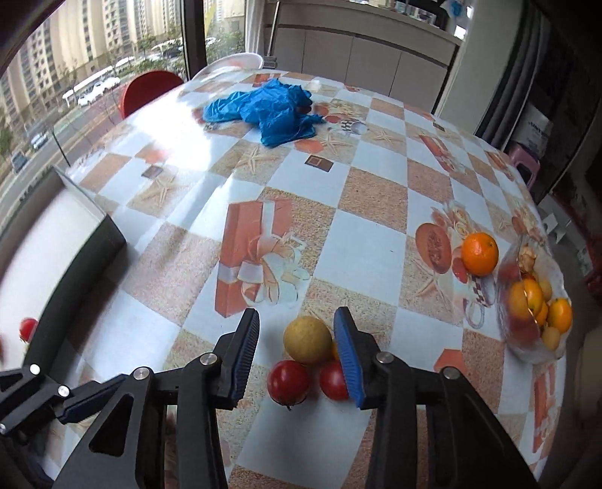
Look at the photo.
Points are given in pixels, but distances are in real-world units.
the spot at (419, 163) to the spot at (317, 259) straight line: 8 inches.
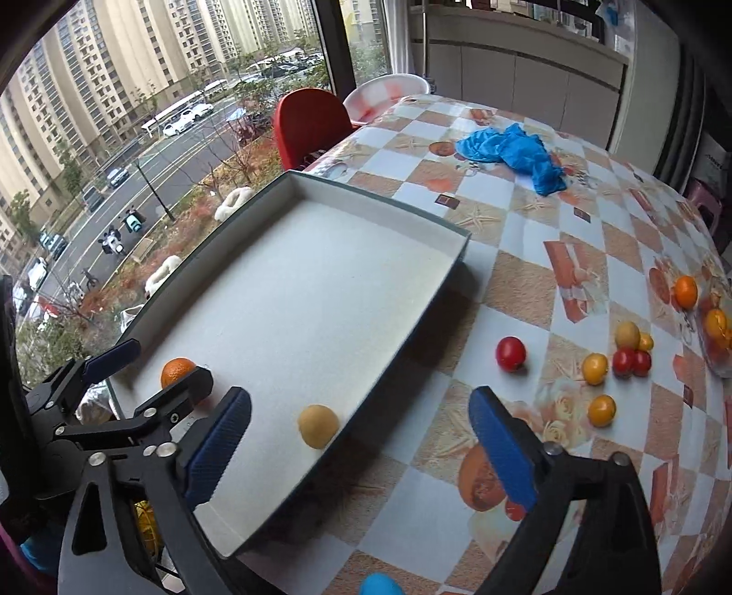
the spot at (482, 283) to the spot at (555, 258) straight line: 4 inches.
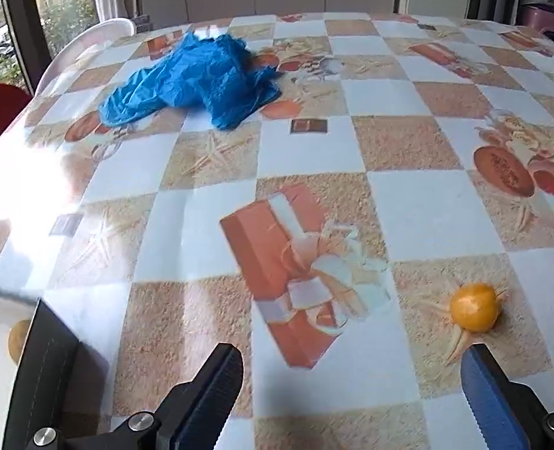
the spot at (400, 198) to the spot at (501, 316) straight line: 3 inches.
